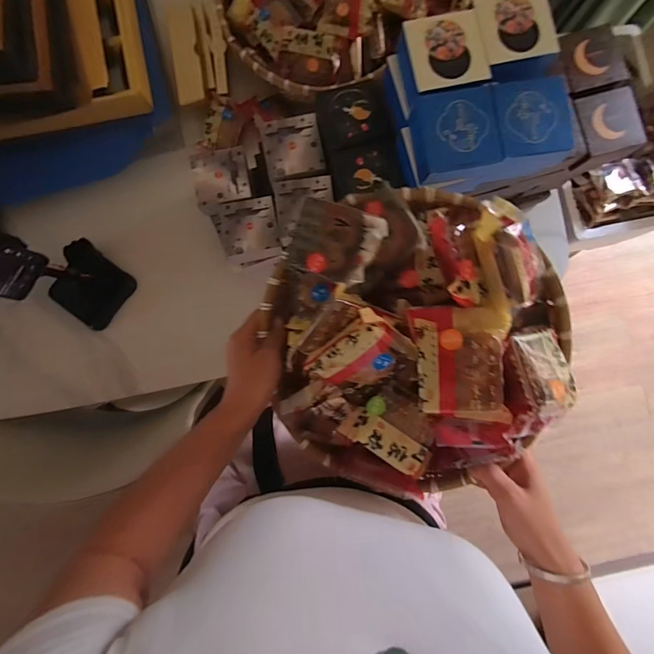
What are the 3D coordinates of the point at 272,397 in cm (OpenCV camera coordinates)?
(-6.3, 8.1, 43.9)

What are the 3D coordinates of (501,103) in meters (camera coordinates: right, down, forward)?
(0.198, -0.254, 0.434)

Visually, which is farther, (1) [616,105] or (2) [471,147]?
(1) [616,105]

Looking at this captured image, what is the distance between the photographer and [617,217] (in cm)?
86.2

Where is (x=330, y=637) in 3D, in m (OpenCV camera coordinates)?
(0.002, 0.193, 0.237)

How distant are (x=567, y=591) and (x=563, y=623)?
0.031m

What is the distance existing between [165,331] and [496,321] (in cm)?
63.7

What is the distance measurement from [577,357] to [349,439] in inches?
53.80

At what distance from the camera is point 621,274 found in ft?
4.590

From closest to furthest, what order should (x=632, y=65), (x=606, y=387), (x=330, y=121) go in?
(x=330, y=121)
(x=632, y=65)
(x=606, y=387)

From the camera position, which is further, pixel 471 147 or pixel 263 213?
pixel 263 213

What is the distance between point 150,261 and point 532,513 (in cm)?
72.6

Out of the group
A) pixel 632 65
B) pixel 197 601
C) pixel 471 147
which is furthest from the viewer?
pixel 632 65

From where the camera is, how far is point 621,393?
1.358 m

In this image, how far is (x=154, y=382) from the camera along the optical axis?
0.763m

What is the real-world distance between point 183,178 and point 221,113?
139mm

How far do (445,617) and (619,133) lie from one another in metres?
0.633

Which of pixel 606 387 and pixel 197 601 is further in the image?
pixel 606 387

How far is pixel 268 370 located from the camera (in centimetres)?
41.8

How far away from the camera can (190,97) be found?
26.43 inches

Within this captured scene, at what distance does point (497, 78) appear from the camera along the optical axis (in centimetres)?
43.8

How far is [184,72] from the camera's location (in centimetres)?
67.3

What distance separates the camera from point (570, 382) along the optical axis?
367mm
